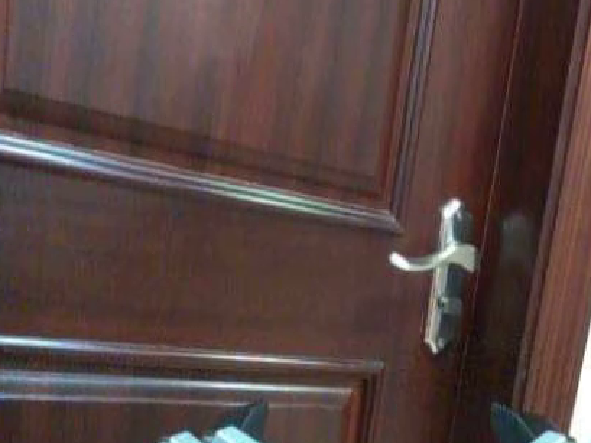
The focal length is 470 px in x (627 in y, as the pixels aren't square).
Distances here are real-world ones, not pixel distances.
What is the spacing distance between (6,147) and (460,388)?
0.505 m

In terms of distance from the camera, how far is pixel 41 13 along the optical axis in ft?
1.423

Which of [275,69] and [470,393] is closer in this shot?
[275,69]

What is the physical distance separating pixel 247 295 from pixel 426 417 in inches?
10.09

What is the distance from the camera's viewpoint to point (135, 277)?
471 mm

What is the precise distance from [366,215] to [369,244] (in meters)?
0.025

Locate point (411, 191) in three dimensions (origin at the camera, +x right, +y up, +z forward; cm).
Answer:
(13.3, 2.6, 53.1)

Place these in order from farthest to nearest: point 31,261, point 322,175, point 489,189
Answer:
point 489,189, point 322,175, point 31,261

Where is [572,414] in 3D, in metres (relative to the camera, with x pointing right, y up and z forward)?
(0.329, -0.172, 0.512)

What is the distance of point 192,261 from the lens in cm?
48.2

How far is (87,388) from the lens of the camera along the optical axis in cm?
47.1

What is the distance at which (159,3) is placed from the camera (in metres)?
0.454

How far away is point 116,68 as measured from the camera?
45.1 centimetres

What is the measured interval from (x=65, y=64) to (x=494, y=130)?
451mm

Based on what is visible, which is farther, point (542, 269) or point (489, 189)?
point (489, 189)

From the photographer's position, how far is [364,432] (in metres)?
0.546

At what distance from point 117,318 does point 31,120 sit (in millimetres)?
149

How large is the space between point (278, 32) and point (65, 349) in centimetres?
30.4

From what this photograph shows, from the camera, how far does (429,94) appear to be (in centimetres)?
52.6

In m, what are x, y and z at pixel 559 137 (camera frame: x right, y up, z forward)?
(0.278, 0.067, 0.467)

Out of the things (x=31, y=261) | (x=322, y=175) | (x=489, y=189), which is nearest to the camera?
(x=31, y=261)

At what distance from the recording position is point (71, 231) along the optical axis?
1.493ft

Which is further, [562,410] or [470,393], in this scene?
[470,393]
